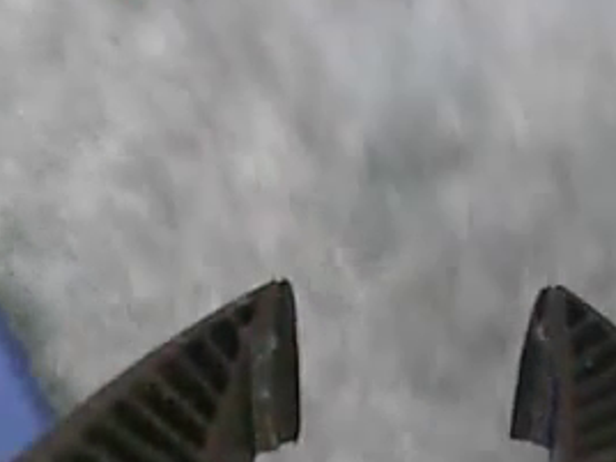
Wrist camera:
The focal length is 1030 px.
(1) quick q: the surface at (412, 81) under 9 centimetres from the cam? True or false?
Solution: False
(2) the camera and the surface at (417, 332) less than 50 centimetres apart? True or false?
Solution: True
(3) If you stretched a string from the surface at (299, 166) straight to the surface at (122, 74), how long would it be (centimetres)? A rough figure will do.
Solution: 3 centimetres
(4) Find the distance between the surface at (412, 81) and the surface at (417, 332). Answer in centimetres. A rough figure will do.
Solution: 5 centimetres
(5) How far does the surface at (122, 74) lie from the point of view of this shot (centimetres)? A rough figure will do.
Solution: 16 centimetres
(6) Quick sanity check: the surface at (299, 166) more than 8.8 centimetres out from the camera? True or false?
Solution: True
